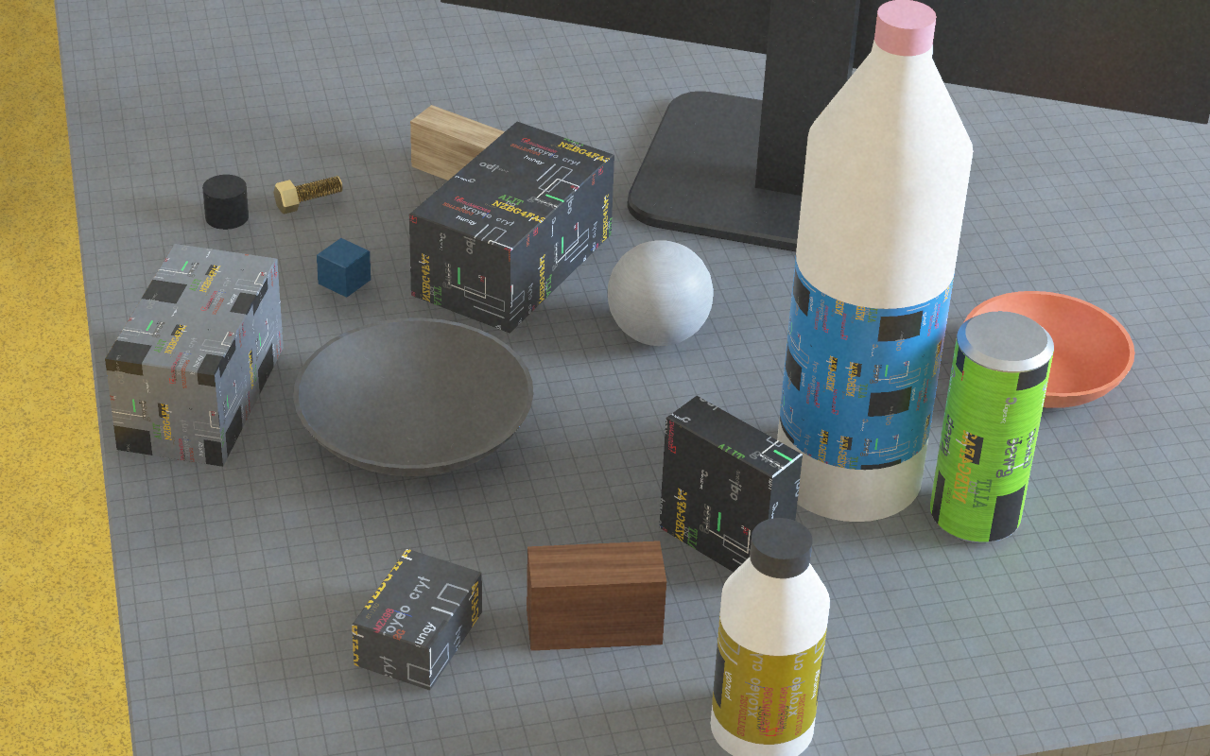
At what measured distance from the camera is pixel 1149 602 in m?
1.307

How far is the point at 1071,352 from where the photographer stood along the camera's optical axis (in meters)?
1.477

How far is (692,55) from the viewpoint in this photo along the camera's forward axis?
5.771 ft

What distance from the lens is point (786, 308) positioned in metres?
1.512

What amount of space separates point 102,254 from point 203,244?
0.066 meters

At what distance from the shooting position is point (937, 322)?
4.205 feet

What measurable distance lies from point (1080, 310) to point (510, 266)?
0.364 meters

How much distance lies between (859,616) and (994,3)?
0.444 meters

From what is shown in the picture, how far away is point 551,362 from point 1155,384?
0.380 meters

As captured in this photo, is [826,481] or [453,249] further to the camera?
[453,249]

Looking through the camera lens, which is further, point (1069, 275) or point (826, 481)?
point (1069, 275)

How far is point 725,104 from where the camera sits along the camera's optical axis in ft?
5.534

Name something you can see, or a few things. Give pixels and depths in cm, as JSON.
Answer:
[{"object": "bottle", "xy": [770, 645], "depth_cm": 115.0}, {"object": "bowl", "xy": [413, 396], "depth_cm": 142.3}]

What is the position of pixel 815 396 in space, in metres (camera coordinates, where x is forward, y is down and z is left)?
(1.308, 0.010, -0.118)

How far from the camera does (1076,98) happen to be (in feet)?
5.016

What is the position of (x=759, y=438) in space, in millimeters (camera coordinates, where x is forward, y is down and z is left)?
(1278, 34, -85)

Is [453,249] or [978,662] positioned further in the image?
[453,249]

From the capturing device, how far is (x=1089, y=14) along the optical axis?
1.490 meters
